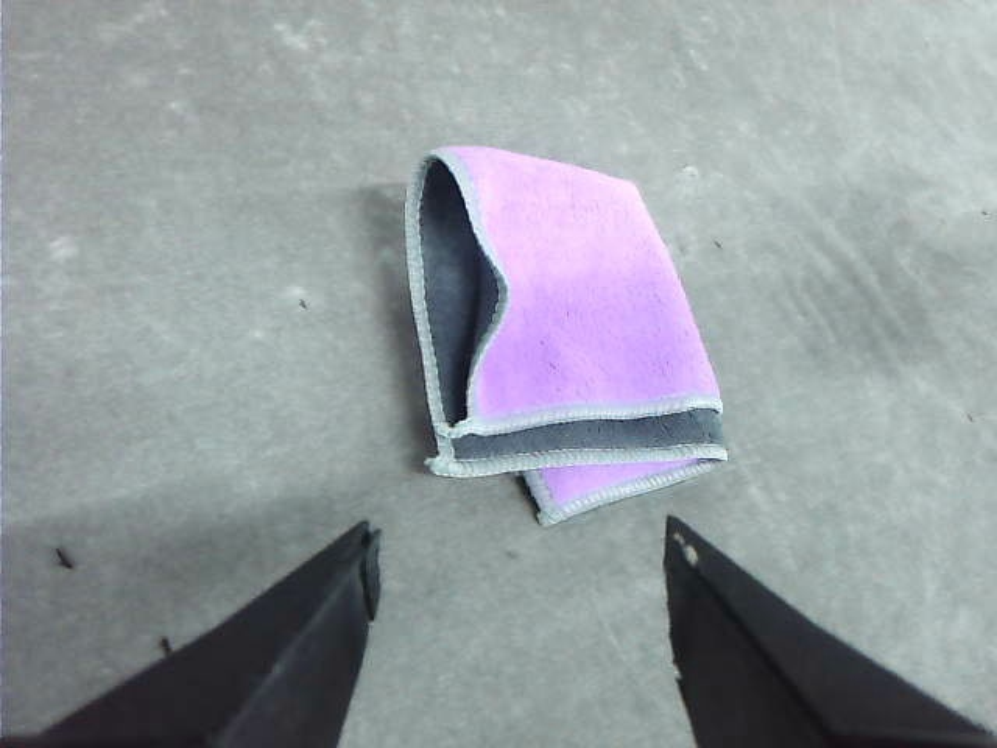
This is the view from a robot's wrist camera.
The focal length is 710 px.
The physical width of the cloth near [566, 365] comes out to 115 mm.
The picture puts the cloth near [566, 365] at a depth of 266 mm.
